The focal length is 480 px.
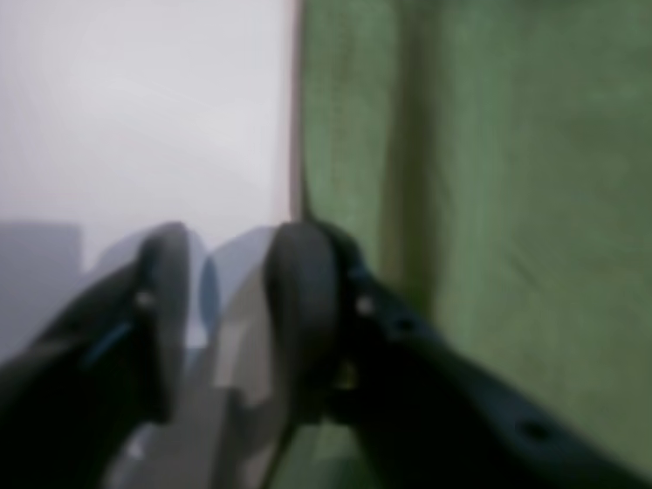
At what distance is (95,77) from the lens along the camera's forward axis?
9.4 centimetres

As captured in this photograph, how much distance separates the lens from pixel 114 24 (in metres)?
0.094

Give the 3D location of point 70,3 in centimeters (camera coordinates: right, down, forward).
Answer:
(-5.2, -4.9, 9.2)

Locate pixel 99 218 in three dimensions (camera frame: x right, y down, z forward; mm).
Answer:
(-48, -6, 96)

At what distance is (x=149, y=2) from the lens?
0.095 m

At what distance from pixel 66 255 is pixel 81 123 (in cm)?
2.8

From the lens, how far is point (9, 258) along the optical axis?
0.301ft

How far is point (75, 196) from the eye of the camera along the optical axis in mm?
94

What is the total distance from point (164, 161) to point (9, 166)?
3.2cm

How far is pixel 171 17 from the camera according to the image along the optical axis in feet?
0.318

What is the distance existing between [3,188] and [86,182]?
1.8 centimetres

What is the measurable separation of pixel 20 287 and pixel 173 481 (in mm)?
62

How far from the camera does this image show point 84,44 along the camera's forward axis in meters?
0.093

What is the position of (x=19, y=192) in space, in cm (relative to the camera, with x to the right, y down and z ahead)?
(-6.4, -1.1, 9.1)

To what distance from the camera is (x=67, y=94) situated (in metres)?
0.092

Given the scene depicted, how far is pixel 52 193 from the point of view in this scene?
0.093 meters
